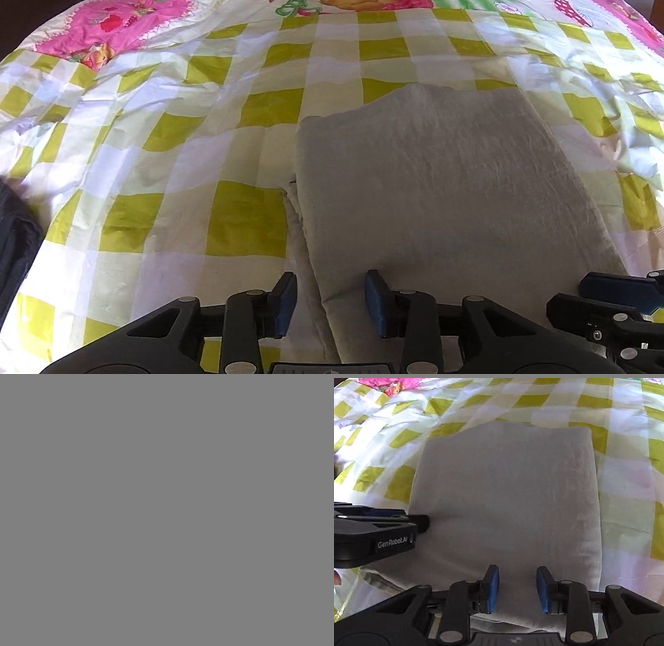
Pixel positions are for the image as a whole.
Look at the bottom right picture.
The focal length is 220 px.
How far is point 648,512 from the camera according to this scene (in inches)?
6.90

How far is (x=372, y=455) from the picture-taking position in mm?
384

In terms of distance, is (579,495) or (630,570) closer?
(630,570)

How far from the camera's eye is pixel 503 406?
36.4 centimetres

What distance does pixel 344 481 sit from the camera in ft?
1.179

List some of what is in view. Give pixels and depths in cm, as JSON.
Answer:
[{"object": "pants", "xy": [508, 490], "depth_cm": 20.4}]

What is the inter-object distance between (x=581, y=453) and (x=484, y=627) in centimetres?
18.7

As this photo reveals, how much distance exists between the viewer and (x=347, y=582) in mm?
229

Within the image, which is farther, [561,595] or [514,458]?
[514,458]

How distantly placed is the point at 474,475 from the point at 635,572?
0.177 metres

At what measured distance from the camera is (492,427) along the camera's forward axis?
0.815 ft

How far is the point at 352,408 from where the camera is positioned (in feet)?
1.829

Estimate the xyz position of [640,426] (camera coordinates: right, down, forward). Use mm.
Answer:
(192, -122, 246)

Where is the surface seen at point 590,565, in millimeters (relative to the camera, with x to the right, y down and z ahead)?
(66, 39, 149)

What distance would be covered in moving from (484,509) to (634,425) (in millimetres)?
237

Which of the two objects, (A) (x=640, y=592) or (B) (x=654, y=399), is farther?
(B) (x=654, y=399)

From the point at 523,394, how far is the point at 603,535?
1.067ft

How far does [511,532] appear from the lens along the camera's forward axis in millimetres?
180
